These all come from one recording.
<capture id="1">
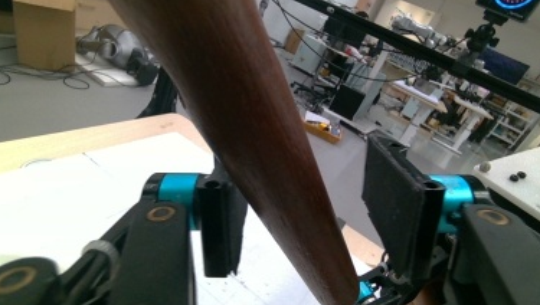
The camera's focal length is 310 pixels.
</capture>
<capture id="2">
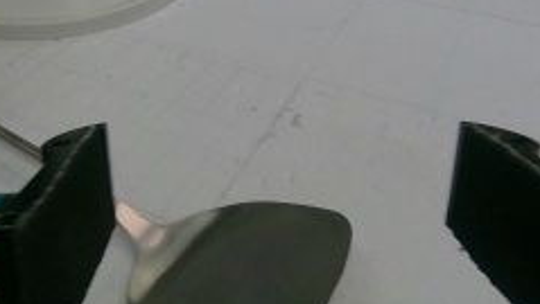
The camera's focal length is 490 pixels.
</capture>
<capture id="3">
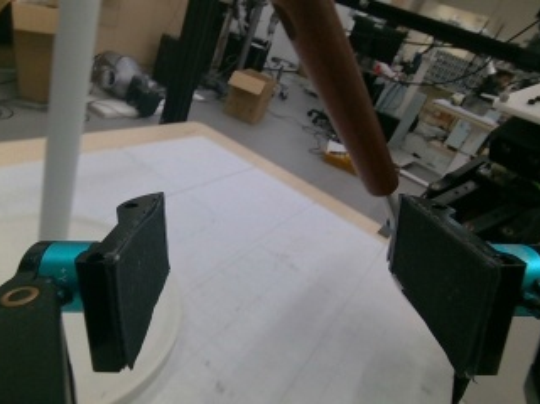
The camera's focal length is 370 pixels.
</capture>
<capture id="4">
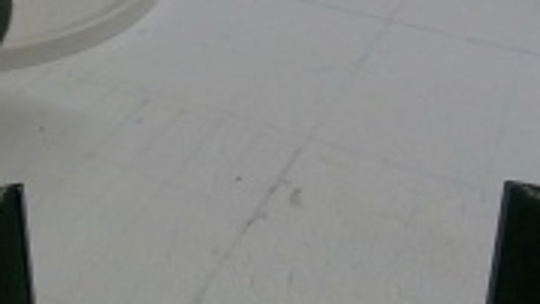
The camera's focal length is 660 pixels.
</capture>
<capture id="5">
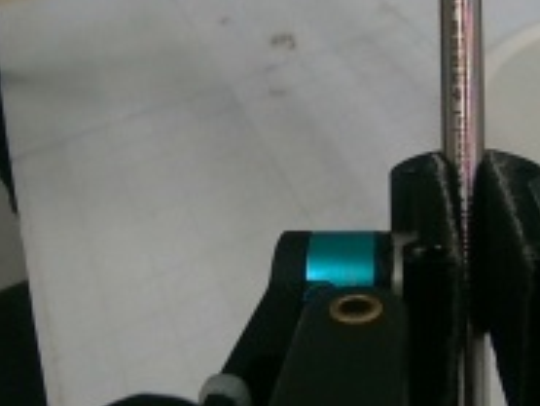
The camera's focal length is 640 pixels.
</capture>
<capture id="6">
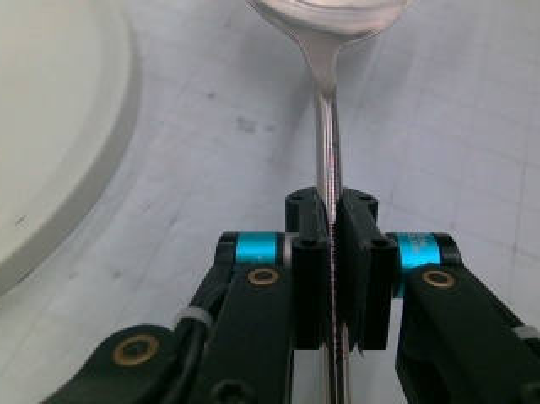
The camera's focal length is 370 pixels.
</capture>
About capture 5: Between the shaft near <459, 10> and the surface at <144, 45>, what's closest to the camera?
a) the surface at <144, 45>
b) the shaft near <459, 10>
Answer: b
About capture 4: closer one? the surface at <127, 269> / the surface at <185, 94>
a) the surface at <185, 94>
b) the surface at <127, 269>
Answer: b
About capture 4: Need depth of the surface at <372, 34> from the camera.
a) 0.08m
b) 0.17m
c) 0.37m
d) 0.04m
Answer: c
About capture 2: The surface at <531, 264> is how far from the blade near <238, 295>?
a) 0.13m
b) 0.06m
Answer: a
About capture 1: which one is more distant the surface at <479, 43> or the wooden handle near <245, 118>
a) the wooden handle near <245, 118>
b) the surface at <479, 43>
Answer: b
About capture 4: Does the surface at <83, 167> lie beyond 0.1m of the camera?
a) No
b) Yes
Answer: b
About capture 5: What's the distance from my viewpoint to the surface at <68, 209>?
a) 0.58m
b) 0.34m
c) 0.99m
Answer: b
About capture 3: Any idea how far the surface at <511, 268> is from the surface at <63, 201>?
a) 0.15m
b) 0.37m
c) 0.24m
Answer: c
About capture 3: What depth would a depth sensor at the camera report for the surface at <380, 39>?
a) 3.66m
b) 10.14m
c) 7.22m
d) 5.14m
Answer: a
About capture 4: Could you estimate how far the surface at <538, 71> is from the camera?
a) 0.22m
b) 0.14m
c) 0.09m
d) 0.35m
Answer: d
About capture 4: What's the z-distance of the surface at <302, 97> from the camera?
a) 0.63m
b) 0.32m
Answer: b
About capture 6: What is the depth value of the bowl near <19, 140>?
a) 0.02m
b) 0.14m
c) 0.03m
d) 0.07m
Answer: b
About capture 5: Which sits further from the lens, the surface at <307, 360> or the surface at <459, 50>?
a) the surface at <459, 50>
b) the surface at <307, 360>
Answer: a
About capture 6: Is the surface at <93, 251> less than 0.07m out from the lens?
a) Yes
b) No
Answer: b
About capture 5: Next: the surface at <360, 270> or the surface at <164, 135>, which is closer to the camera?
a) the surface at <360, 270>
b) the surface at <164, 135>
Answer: a
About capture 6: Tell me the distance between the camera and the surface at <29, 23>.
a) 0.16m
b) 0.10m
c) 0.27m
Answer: a
